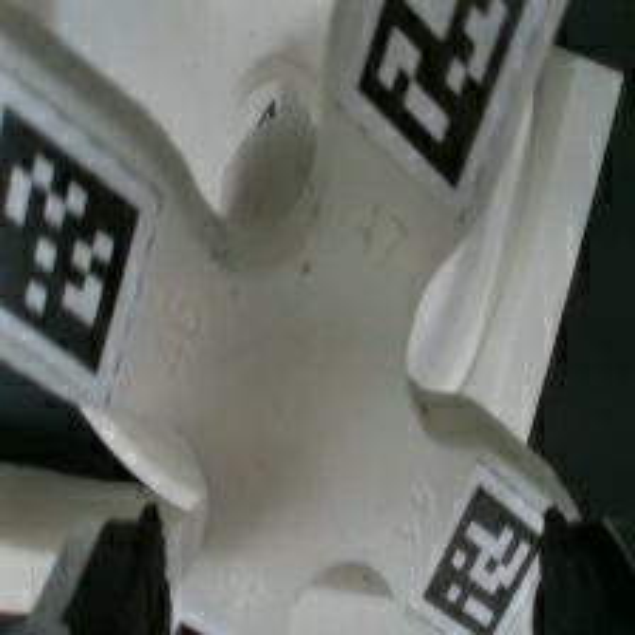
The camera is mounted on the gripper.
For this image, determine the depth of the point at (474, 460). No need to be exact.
That's 9 centimetres.
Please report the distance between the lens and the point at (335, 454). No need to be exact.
Its depth is about 9 centimetres.
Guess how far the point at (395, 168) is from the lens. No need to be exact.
8 centimetres.
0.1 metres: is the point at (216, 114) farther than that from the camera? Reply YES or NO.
YES.
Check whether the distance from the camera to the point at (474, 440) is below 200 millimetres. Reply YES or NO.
YES.
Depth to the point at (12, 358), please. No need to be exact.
I'd estimate 8 centimetres.
